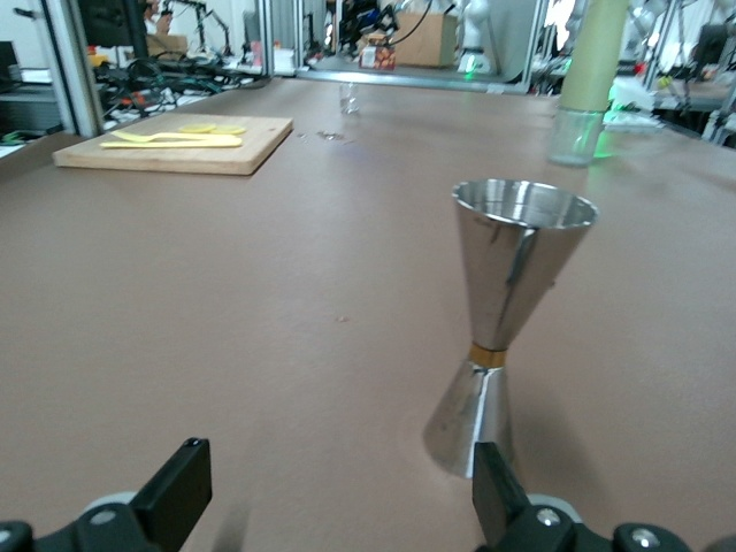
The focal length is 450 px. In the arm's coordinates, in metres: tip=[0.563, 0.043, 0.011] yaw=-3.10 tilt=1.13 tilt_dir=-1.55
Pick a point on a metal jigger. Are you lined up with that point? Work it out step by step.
Metal jigger: pixel (522, 229)
Where the gripper would land if it went straight down: (344, 490)
Offset right in the image ~ 0.049 m
Offset up in the image ~ 0.001 m
Image right, in the arm's axes = (cos(yaw), sin(yaw)) = (cos(-3.10), sin(-3.10)) = (-0.999, -0.042)
Image up, in the arm's axes = (-sin(yaw), cos(yaw)) = (0.042, -0.999)
Move = offset right * image right + offset up * image up = 0.049 * (-0.999, -0.042) + 0.001 * (0.042, -0.999) = (-0.049, -0.003) m
New position = tip + move = (0.563, 0.043) + (-0.049, -0.003) = (0.514, 0.040) m
Distance to move = sqrt((-0.049)**2 + (-0.003)**2) = 0.049 m
Lined up (within 0.02 m)? 0.049 >= 0.02, so no
